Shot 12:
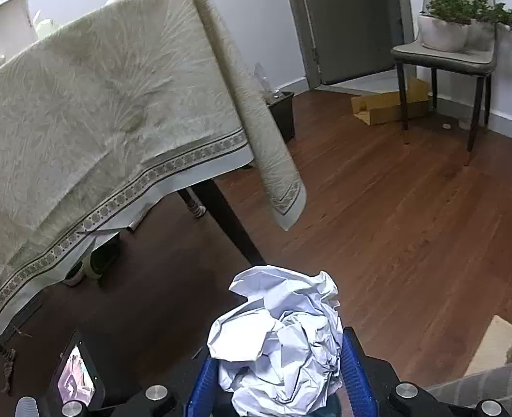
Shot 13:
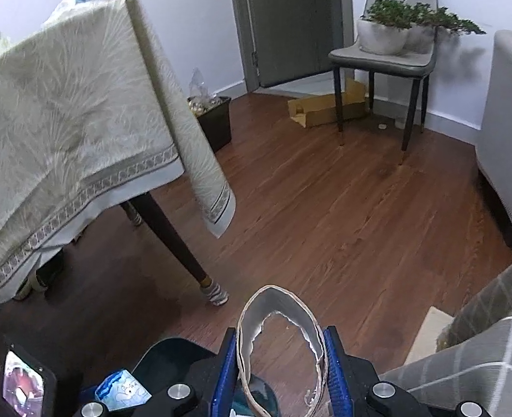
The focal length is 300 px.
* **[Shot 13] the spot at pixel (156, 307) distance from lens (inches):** 31
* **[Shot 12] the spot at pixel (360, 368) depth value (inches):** 3
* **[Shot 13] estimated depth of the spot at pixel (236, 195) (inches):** 44
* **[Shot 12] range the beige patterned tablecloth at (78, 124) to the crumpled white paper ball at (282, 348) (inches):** 13
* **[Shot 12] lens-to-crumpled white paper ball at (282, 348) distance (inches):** 4
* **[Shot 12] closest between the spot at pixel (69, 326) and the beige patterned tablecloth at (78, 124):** beige patterned tablecloth at (78, 124)
